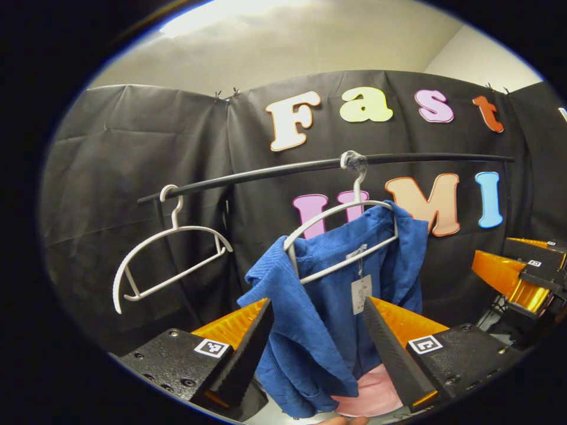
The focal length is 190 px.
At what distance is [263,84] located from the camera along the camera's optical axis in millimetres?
862

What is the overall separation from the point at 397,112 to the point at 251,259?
1010 mm

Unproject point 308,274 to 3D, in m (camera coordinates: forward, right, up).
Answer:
(0.237, 0.031, -0.094)

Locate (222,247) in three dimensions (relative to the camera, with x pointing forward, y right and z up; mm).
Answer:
(477, -165, -103)

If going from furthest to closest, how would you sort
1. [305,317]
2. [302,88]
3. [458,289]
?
[302,88] > [458,289] > [305,317]

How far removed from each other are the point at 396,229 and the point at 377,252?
7.1cm

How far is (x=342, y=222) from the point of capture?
2.371 feet

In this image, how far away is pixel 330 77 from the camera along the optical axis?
2.301ft

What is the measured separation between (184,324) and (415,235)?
0.804 m

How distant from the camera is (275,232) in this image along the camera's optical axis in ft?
2.686

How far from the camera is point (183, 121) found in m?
0.705

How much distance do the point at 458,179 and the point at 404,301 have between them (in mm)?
638

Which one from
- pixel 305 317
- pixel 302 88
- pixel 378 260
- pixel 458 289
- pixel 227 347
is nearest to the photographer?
pixel 227 347

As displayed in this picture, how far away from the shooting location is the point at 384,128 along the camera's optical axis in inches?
24.85

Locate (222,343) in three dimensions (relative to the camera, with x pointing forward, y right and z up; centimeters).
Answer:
(6.8, -3.4, -7.1)

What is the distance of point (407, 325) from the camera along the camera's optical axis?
0.240 feet

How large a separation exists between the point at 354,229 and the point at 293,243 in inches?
5.20

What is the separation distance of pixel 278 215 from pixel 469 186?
2.862 ft

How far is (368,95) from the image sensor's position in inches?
25.05

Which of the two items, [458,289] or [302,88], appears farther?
[302,88]

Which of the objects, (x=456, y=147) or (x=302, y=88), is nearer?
(x=456, y=147)

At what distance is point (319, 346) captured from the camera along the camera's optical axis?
6.49 inches

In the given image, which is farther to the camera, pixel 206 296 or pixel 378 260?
pixel 206 296
